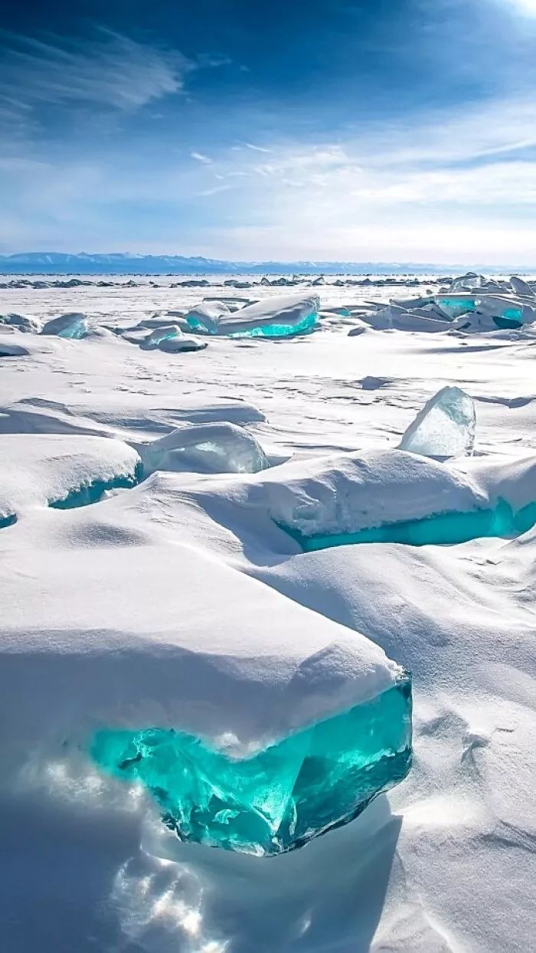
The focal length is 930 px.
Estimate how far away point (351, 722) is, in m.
2.733
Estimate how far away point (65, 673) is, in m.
2.756
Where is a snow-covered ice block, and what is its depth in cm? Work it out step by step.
Position in the image: (364, 492)
Edge pixels: (266, 497), (477, 486)
Apparent size = √((477 - 266)² + (497 - 486)²) = 211 px
Physical size ≈ 97.6 cm
Depth = focal length × physical size / apparent size = 930 × 97.6 / 211 = 430.2 cm
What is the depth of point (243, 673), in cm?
271.6
